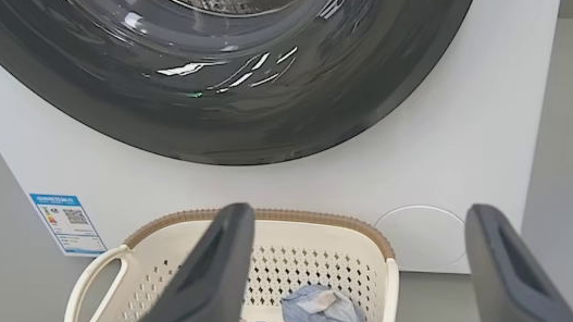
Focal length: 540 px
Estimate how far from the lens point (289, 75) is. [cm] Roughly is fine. 44 cm
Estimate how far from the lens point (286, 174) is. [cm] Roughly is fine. 55 cm
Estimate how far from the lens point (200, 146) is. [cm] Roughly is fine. 50 cm
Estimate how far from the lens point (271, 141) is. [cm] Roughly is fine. 48 cm
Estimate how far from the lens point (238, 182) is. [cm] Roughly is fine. 57 cm
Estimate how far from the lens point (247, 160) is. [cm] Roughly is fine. 50 cm
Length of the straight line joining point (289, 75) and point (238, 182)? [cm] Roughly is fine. 17 cm
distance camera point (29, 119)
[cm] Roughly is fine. 58 cm
